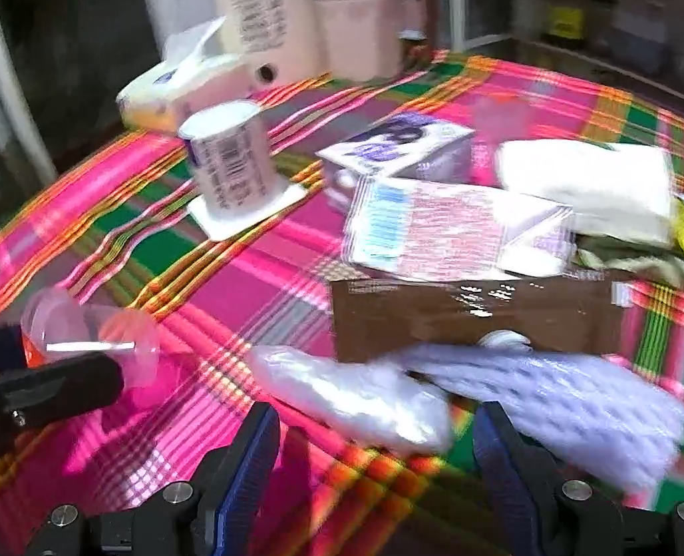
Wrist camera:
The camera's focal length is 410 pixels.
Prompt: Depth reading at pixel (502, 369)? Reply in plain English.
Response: 10.9 cm.

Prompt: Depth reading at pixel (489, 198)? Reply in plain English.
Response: 12.5 cm.

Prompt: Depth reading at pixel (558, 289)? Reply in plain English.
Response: 10.4 cm.

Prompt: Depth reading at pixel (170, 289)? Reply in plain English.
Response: 20.1 cm.

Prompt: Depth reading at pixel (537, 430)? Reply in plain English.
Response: 10.3 cm.

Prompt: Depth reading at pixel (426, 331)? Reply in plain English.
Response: 11.4 cm.

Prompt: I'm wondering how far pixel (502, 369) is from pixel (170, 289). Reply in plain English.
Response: I get 16.5 cm.

